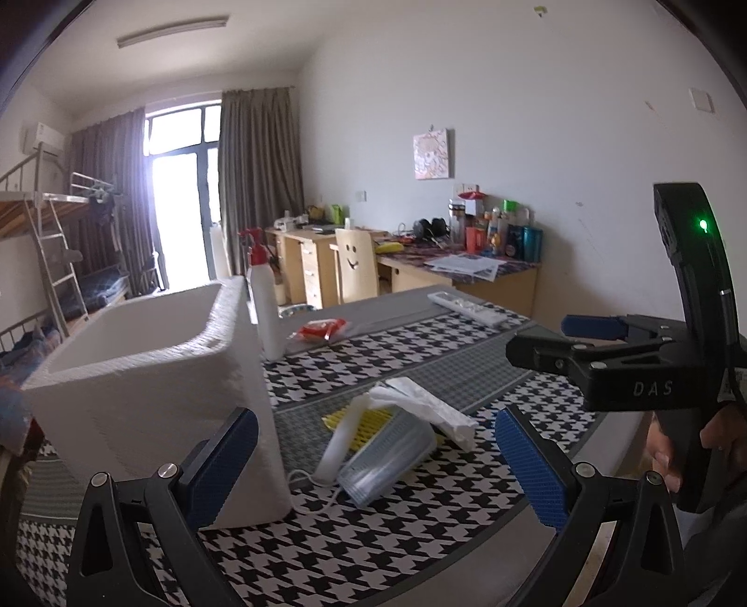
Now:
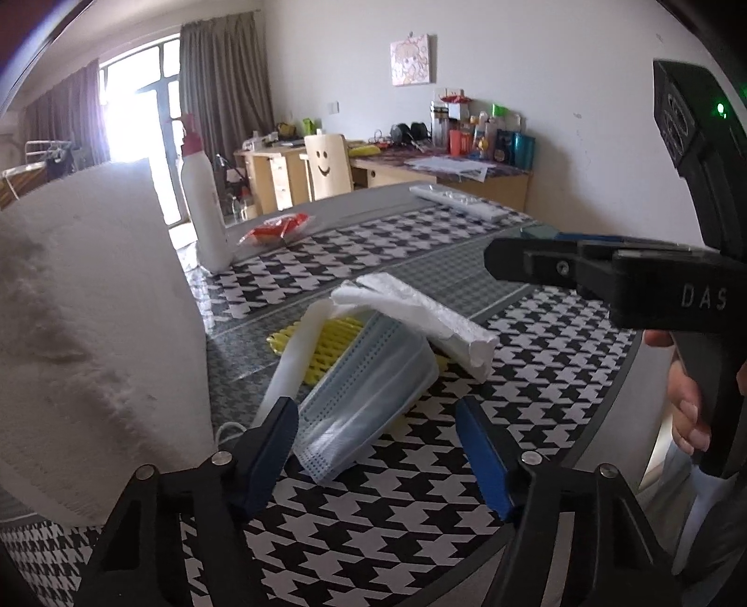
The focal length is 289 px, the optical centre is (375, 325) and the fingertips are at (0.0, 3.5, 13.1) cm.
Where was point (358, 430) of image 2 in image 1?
[386, 475]
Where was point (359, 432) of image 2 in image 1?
[386, 476]
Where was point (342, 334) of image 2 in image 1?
[376, 419]
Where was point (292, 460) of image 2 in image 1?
[342, 493]
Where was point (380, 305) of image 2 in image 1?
[401, 403]
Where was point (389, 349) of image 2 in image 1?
[406, 429]
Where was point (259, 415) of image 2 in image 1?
[320, 467]
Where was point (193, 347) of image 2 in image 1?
[265, 418]
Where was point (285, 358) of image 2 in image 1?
[338, 433]
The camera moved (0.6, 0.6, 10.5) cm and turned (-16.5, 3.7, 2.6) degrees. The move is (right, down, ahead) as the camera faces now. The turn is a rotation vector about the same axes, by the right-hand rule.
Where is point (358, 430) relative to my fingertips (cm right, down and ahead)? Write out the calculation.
In image 1: (386, 475)
Lens distortion: too large to triangulate
Depth by eye ≈ 13.3 cm
Right of the camera ≈ -0.8 cm
Down from the camera ≈ 5.1 cm
From the fingertips = (right, down, depth) - fingertips = (-0.8, 5.1, 13.3) - (0.0, 3.5, 13.1) = (-0.8, 1.6, 0.2) cm
Between the fingers? maybe
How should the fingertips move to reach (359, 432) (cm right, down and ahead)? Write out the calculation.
In image 1: (386, 476)
Lens distortion: too large to triangulate
Depth by eye ≈ 13.3 cm
Right of the camera ≈ -0.8 cm
Down from the camera ≈ 5.2 cm
From the fingertips = (right, down, depth) - fingertips = (-0.8, 5.2, 13.3) - (0.0, 3.5, 13.1) = (-0.8, 1.7, 0.2) cm
Between the fingers? maybe
